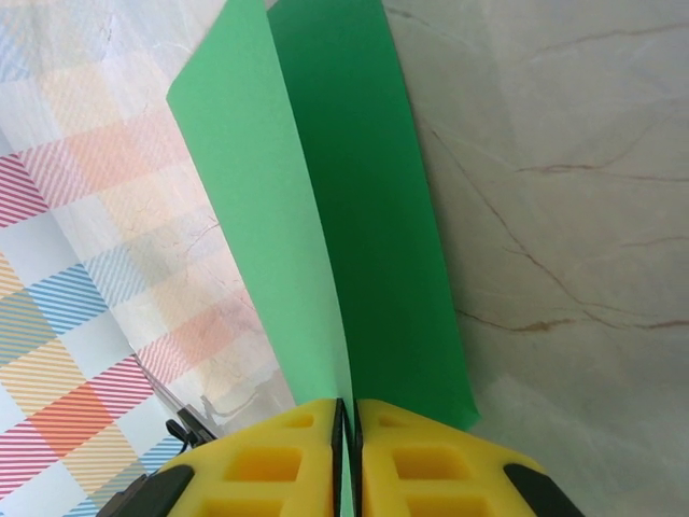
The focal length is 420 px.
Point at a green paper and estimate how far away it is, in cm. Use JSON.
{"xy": [334, 43], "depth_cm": 7.5}
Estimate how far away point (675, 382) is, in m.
0.066
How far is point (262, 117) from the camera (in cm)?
9.8
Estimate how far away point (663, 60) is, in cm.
4.9
